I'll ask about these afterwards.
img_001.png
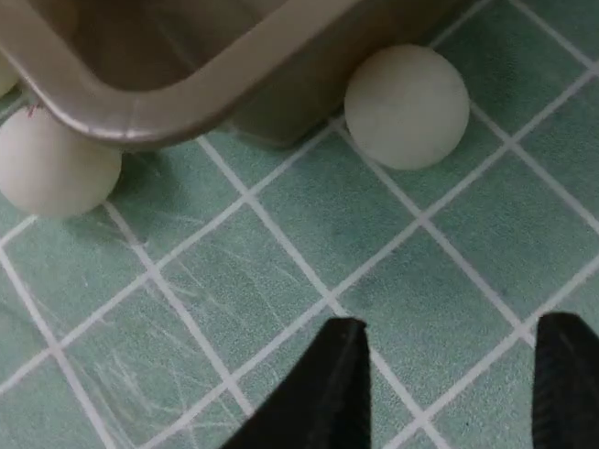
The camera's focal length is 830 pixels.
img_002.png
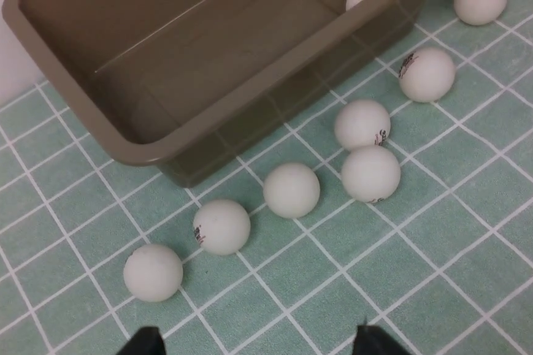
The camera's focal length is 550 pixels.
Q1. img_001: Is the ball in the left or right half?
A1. right

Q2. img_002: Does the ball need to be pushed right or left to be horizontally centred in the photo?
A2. left

